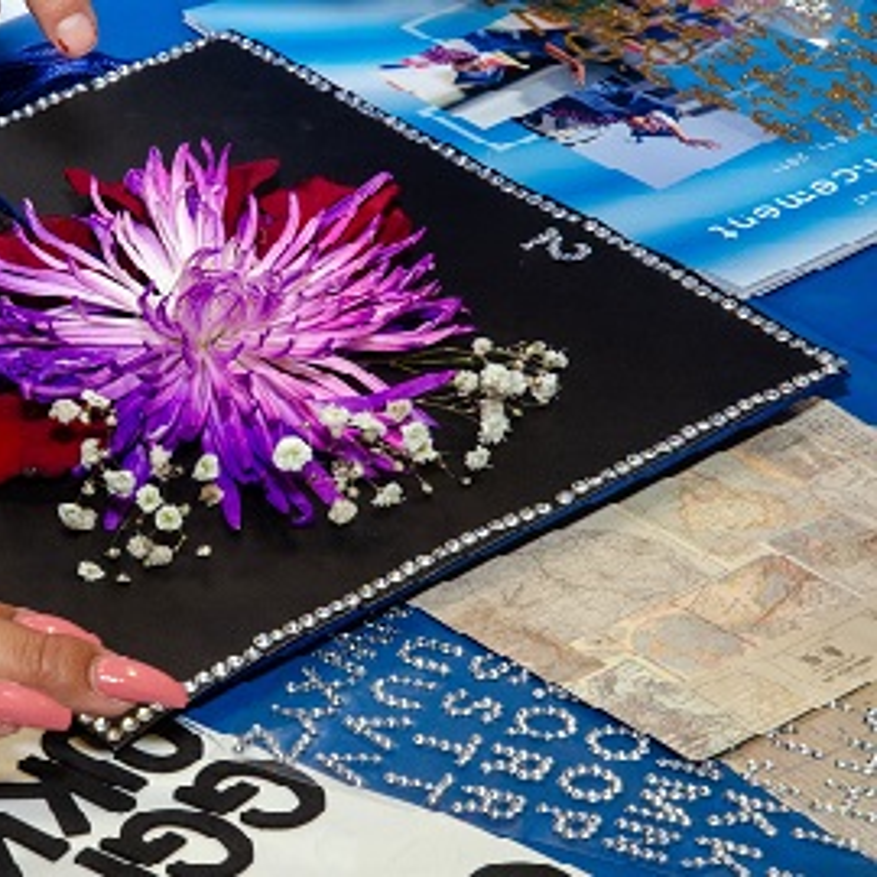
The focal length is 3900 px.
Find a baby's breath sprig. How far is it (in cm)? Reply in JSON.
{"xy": [316, 456], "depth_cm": 101.7}
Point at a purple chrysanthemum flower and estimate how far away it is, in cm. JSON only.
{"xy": [216, 326], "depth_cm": 102.4}
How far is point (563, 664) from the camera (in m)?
0.98
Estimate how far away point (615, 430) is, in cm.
103.3
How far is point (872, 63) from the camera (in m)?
1.22
